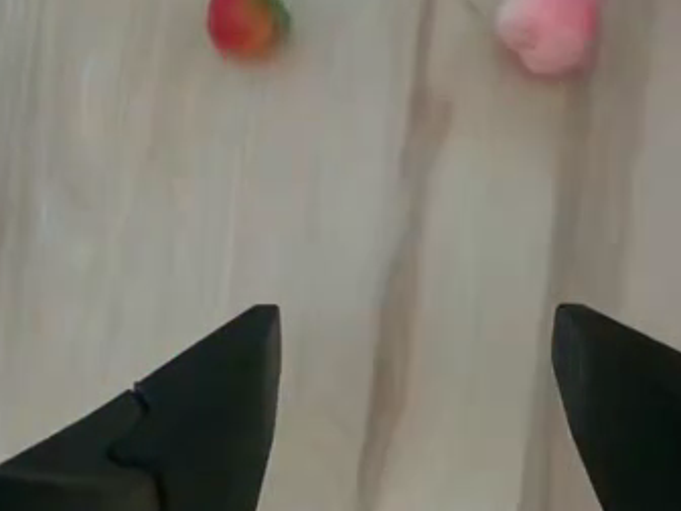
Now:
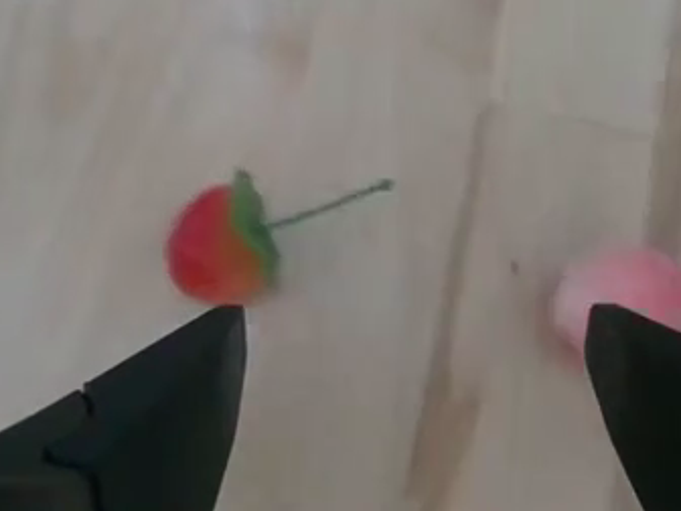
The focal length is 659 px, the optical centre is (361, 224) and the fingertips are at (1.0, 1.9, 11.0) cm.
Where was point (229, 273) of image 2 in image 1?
[252, 33]
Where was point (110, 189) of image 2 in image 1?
out of view
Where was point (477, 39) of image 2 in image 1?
out of view
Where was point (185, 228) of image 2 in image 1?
[216, 4]
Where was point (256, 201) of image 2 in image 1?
out of view
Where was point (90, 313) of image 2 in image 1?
[157, 77]
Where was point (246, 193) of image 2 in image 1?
out of view
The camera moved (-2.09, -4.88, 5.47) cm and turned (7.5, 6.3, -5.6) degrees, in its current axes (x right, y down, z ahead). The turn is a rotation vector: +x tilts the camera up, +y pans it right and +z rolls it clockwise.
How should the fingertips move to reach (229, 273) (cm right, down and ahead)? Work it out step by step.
Match in image 1: (252, 33)
Lens distortion: small
With the camera's turn undone = (252, 33) rotated by (-7.5, -6.3, 5.6) degrees = (195, 107)
Disparity in y = 107 − 273 = -166 px
Pixels from centre = 107 − 224 = -117 px
Depth = (focal length × move down − pixels from centre × move ahead) ÷ disparity = (659 × (-4.88) − (-117) × 5.47) ÷ (-166) = (-3215.92 − (-639.99)) ÷ (-166) = -2575.93 ÷ (-166) = 15.5 cm
Right of the camera = (x − centre x) × depth ÷ focal length = (229 − 361) × 15.5 ÷ 659 = -3.1 cm
Down from the camera = (y − centre y) × depth ÷ focal length = (273 − 224) × 15.5 ÷ 659 = 1.2 cm
Offset = (right, down, depth) − fingertips = (-3.1, 1.2, 15.5) − (1.0, 1.9, 11.0) = (-4.1, -0.7, 4.5) cm
Would closing now pinch that exact spot? no
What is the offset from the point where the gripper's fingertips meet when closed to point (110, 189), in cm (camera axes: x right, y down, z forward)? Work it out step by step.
Match in image 1: out of view, so can't triangulate
Depth by eye ≈ 16.2 cm
Right of the camera = (x − centre x) × depth ÷ focal length = (110 − 361) × 16.2 ÷ 659 = -6.2 cm
Down from the camera = (y − centre y) × depth ÷ focal length = (189 − 224) × 16.2 ÷ 659 = -0.9 cm
Offset = (right, down, depth) − fingertips = (-6.2, -0.9, 16.2) − (1.0, 1.9, 11.0) = (-7.2, -2.8, 5.2) cm
Would closing now pinch that exact spot? no
